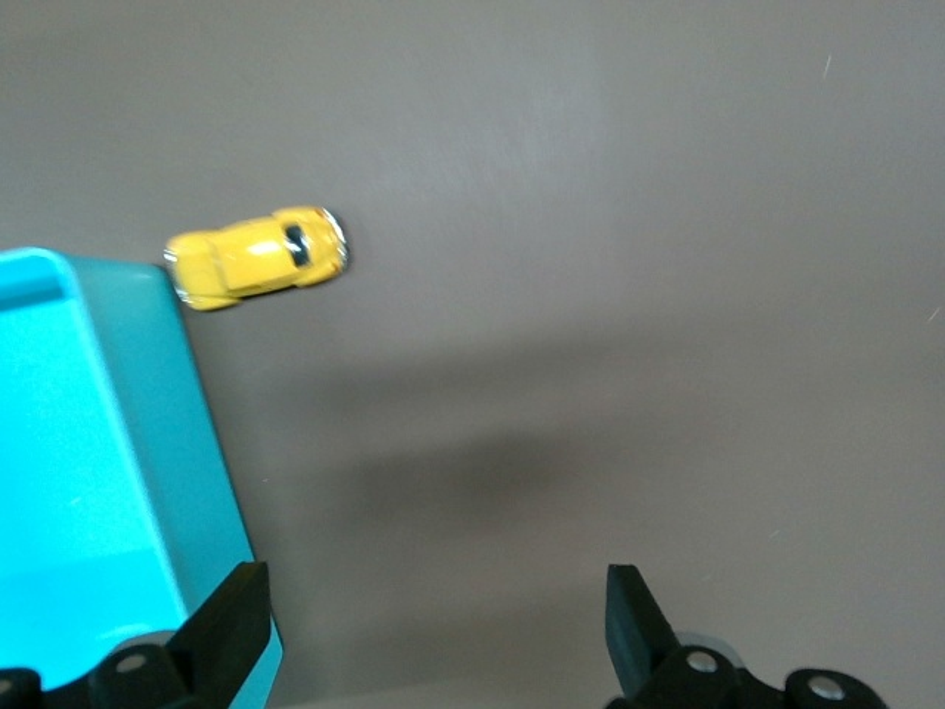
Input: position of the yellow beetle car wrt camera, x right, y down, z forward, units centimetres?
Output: -11.0, -6.8, 34.2
